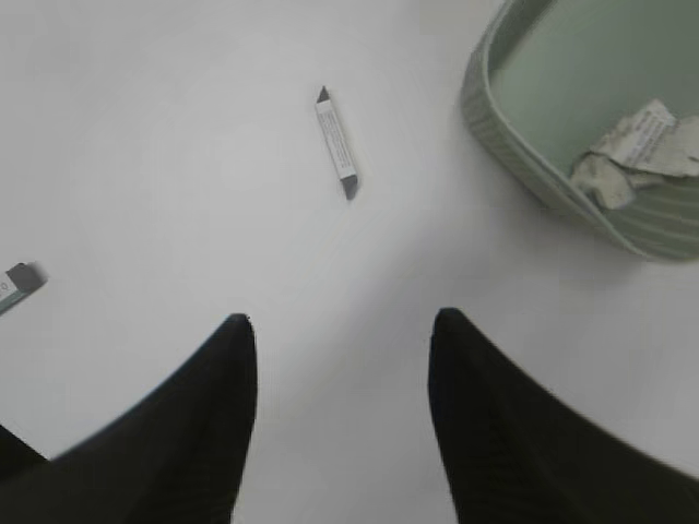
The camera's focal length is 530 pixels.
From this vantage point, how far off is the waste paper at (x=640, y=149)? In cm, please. 30
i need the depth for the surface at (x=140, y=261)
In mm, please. 312
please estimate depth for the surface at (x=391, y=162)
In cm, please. 31
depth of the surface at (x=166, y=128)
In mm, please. 306
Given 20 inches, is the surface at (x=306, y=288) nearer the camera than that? Yes.
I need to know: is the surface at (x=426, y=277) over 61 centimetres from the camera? No.
